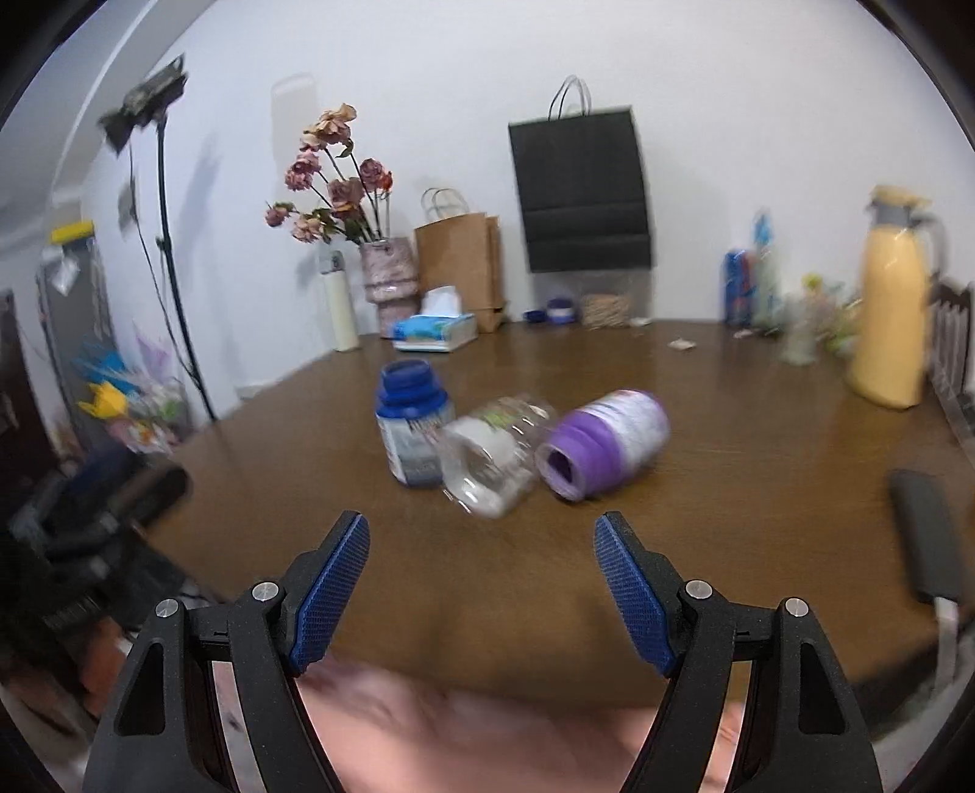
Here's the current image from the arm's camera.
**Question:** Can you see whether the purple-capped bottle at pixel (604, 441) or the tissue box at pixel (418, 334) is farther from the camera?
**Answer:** tissue box

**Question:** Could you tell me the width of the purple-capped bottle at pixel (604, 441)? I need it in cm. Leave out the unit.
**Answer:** 6.2

